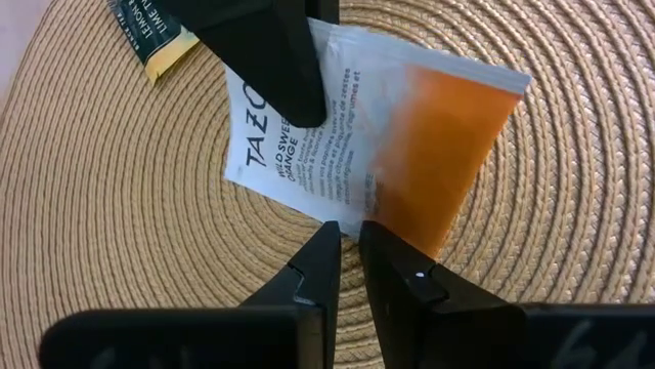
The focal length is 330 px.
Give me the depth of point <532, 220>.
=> Depth: 9.1 centimeters.
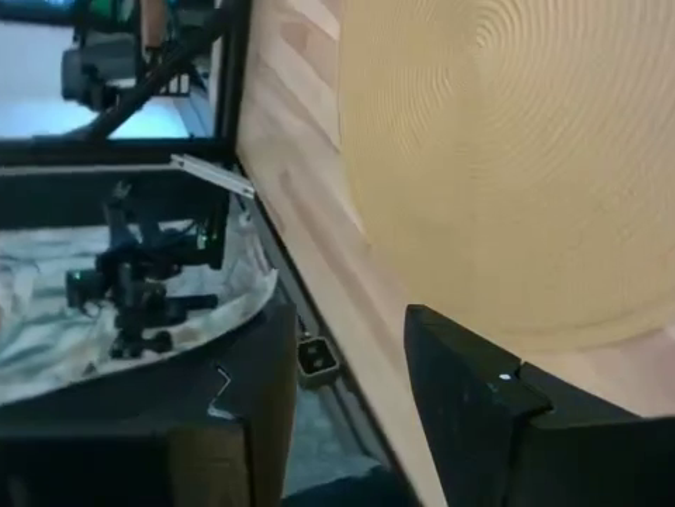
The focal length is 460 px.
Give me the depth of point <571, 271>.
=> Depth: 25.4 centimeters.
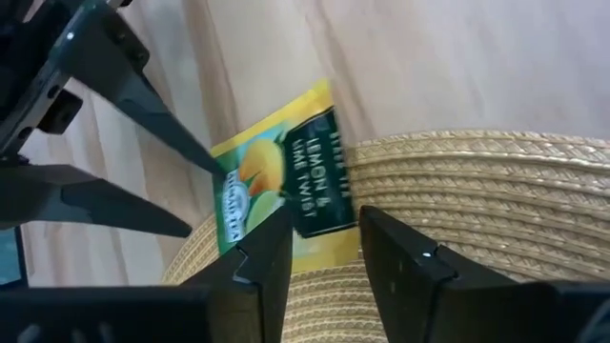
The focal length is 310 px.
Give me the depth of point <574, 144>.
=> Depth: 8.0 centimeters.
